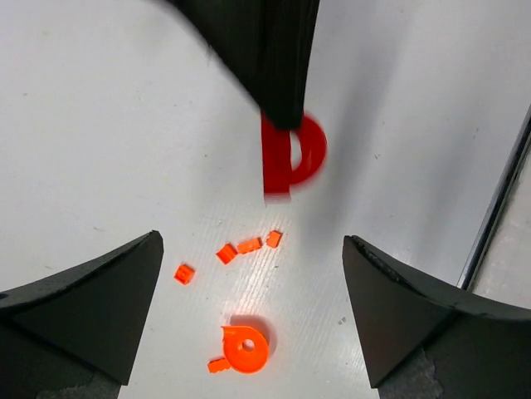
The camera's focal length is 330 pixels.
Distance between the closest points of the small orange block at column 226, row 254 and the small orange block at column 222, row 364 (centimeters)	10 cm
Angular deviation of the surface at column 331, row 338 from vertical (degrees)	90 deg
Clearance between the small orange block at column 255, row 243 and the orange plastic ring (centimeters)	7 cm
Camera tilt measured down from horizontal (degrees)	77 deg
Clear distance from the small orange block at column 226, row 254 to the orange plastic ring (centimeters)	6 cm
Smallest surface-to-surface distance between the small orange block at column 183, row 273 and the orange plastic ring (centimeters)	6 cm
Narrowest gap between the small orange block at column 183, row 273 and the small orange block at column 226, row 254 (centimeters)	3 cm
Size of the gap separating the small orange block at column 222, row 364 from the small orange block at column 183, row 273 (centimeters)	9 cm
